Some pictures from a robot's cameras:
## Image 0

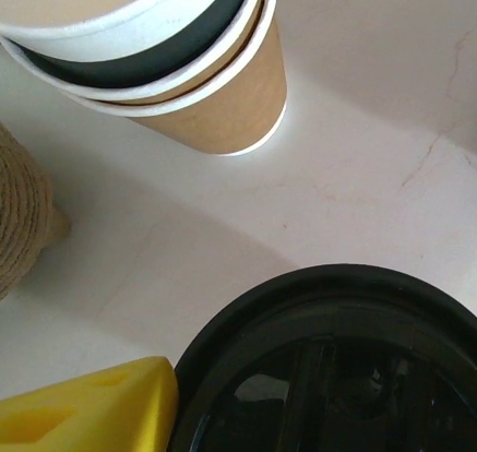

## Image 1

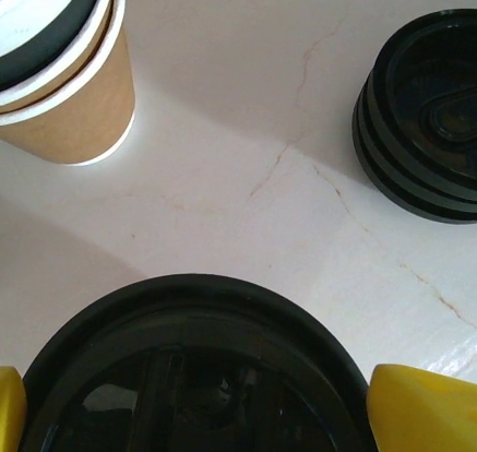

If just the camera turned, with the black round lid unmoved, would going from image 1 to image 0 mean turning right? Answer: no
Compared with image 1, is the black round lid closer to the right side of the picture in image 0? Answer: yes
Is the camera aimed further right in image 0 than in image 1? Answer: no
